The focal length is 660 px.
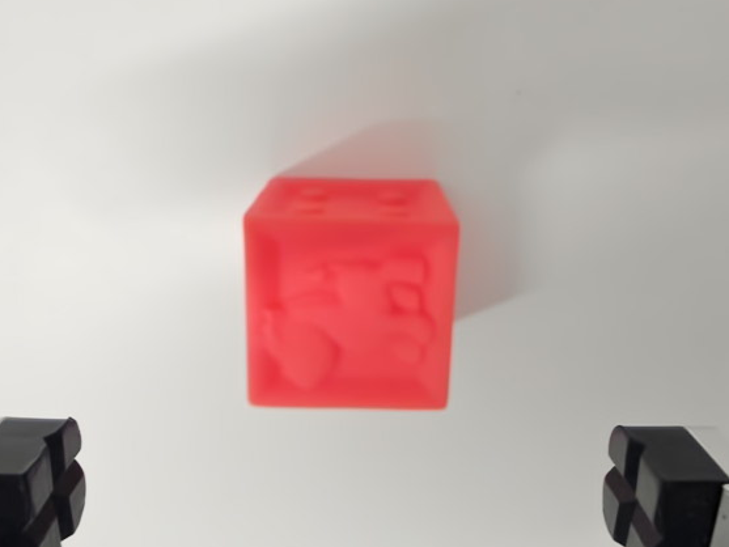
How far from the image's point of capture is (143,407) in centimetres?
23.5

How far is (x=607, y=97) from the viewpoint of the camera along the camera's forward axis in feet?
0.67

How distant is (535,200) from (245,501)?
0.493 ft

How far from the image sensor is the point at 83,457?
0.787 feet

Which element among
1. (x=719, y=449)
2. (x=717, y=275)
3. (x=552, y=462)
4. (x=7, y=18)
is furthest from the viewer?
(x=552, y=462)

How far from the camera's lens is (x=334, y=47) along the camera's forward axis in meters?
0.20

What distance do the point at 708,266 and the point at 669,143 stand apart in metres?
0.04

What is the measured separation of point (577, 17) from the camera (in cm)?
19.8

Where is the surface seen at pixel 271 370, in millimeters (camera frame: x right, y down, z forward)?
(-25, 26, 176)

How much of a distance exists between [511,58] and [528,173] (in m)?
0.04

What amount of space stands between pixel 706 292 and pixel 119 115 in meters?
0.20

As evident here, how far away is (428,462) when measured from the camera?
0.24 meters

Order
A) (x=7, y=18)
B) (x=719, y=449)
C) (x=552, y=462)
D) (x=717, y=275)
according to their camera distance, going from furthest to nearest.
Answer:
(x=552, y=462)
(x=717, y=275)
(x=7, y=18)
(x=719, y=449)

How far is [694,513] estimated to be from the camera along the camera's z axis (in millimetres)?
90

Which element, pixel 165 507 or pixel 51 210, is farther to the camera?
pixel 165 507

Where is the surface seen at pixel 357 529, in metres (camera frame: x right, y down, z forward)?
(-0.002, 0.096, 0.251)

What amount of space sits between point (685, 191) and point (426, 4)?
10.1cm

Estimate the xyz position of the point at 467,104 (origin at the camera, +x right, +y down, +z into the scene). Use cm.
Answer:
(3.2, -5.3, 20.5)

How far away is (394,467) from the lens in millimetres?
243

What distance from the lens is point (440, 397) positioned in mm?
178

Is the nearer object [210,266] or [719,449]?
[719,449]

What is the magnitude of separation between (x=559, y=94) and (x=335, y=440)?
0.14 meters
